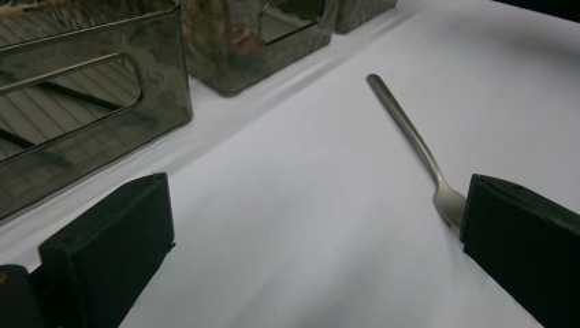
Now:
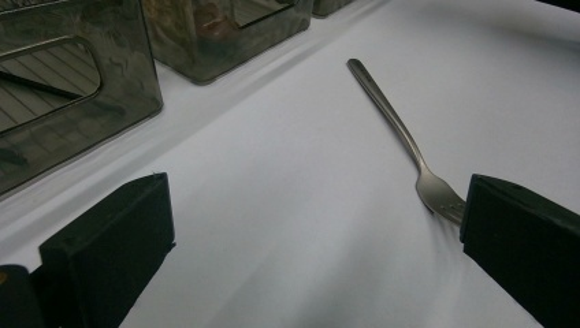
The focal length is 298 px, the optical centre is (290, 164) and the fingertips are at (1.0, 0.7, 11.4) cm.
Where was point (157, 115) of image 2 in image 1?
[187, 124]
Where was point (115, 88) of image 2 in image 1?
[151, 99]
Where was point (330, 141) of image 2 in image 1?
[349, 153]
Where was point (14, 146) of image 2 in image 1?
[61, 151]
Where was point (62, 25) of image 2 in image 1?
[112, 42]
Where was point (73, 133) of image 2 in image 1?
[112, 140]
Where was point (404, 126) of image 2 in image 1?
[422, 141]
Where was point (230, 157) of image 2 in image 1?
[254, 166]
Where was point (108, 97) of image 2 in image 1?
[145, 108]
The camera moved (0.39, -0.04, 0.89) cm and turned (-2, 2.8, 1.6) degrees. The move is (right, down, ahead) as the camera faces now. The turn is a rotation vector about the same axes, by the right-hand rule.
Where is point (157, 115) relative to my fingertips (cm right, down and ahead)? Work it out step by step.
Same point in image 1: (187, 124)
Lens distortion: small
Without the rotation = (187, 124) rotated by (2, -2.8, -1.6) degrees = (169, 116)
Disparity in x = 169 - 157 = 12 px
Pixels from centre = 169 - 290 = -121 px
Depth = (focal length × move right - pixels from centre × move ahead) / disparity = (298 × 0.39 - (-121) × 0.89) / 12 = (116.22 - (-107.69)) / 12 = 223.91 / 12 = 18.7 cm
Right of the camera = (x - centre x) × depth / focal length = (157 - 290) × 18.7 / 298 = -8.3 cm
Down from the camera = (y - centre y) × depth / focal length = (115 - 164) × 18.7 / 298 = -3.1 cm
From the fingertips = (right, down, depth) - fingertips = (-8.3, -3.1, 18.7) - (1.0, 0.7, 11.4) = (-9.3, -3.8, 7.3) cm
If I closed now, would that point be between the fingertips? no
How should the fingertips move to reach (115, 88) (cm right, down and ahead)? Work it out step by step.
Same point in image 1: (151, 99)
Lens distortion: small
Without the rotation = (151, 99) rotated by (2, -2.8, -1.6) degrees = (130, 91)
Disparity in x = 130 - 115 = 15 px
Pixels from centre = 130 - 290 = -160 px
Depth = (focal length × move right - pixels from centre × move ahead) / disparity = (298 × 0.39 - (-160) × 0.89) / 15 = (116.22 - (-142.4)) / 15 = 258.62 / 15 = 17.2 cm
Right of the camera = (x - centre x) × depth / focal length = (115 - 290) × 17.2 / 298 = -10.1 cm
Down from the camera = (y - centre y) × depth / focal length = (88 - 164) × 17.2 / 298 = -4.4 cm
From the fingertips = (right, down, depth) - fingertips = (-10.1, -4.4, 17.2) - (1.0, 0.7, 11.4) = (-11.1, -5.1, 5.8) cm
If I closed now, would that point be between the fingertips? no
